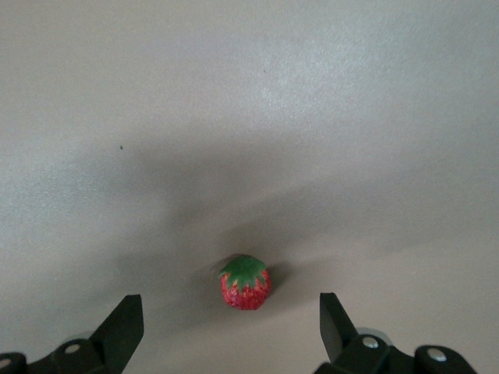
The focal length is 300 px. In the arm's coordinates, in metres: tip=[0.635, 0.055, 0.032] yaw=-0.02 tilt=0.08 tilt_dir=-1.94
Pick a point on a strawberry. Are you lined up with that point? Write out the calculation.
Strawberry: at (245, 280)
Where the gripper would land: (234, 279)
Gap right in the picture ≈ 0.007 m
Gap up in the picture ≈ 0.000 m
Picture right, in the arm's axes = (cos(yaw), sin(yaw)) = (cos(-0.02), sin(-0.02)) = (1.000, -0.020)
Picture up, in the arm's axes = (-sin(yaw), cos(yaw)) = (0.020, 1.000)
Move = gap right · picture right + gap up · picture up = 0.007 · (1.000, -0.020) + 0.000 · (0.020, 1.000) = (0.007, 0.000) m
Target = tip + move = (0.635, 0.055) + (0.007, 0.000) = (0.642, 0.055) m
Length of the move = √(0.007² + 0.000²) = 0.007 m
Lined up (within 0.02 m)? 0.007 < 0.02, so yes
